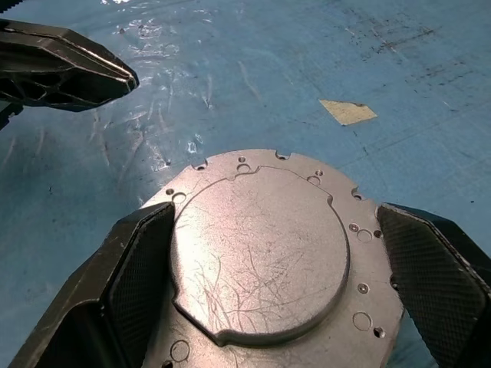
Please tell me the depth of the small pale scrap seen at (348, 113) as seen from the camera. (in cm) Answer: 18.9 cm.
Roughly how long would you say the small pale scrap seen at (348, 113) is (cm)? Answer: 2.9 cm.
